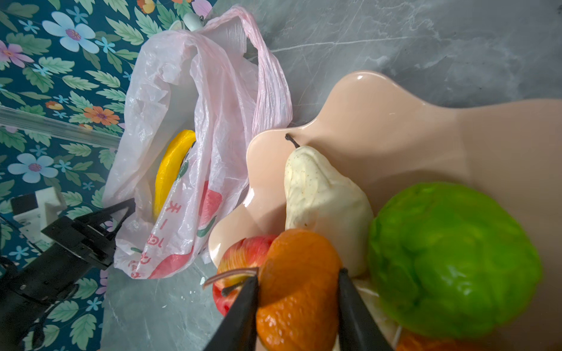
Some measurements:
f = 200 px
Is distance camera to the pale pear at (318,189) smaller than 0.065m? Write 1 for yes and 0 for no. 0
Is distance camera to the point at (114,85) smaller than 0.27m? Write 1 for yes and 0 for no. 0
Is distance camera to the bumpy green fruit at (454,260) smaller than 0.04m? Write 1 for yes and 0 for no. 0
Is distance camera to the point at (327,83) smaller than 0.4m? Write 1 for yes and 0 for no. 1
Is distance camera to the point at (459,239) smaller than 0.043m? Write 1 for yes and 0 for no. 0
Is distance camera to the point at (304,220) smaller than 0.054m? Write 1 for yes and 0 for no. 0
